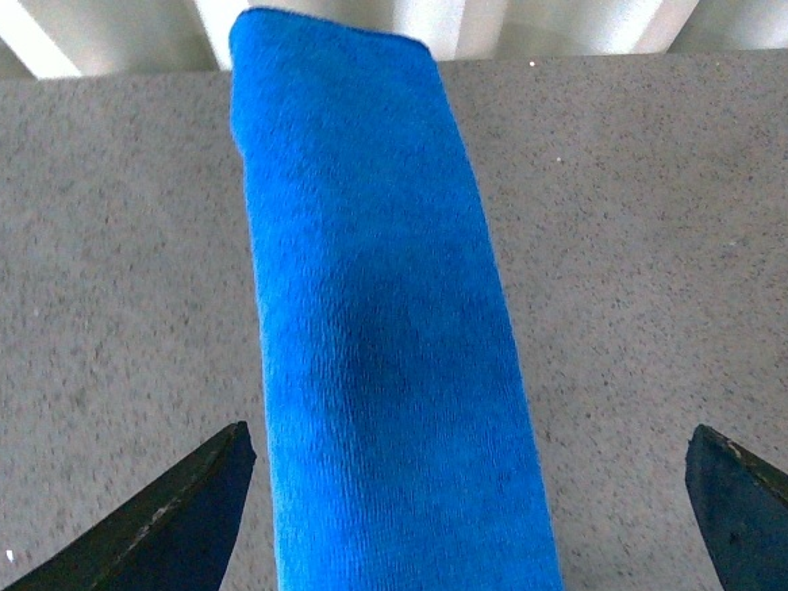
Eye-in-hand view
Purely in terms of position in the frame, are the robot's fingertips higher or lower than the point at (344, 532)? higher
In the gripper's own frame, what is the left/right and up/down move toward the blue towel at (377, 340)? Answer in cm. 2.3 left and 3.1 down
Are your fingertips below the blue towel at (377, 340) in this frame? yes
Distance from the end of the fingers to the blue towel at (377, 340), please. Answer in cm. 9.9
